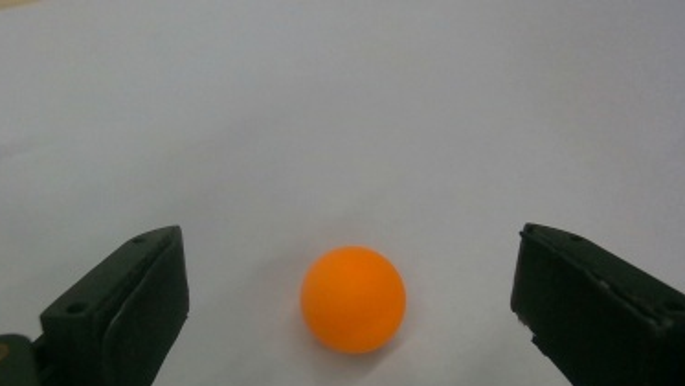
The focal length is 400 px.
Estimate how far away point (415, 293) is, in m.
0.18
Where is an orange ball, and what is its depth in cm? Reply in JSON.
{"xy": [351, 285], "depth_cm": 14.1}
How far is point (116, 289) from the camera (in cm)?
7.0
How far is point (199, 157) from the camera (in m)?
0.20
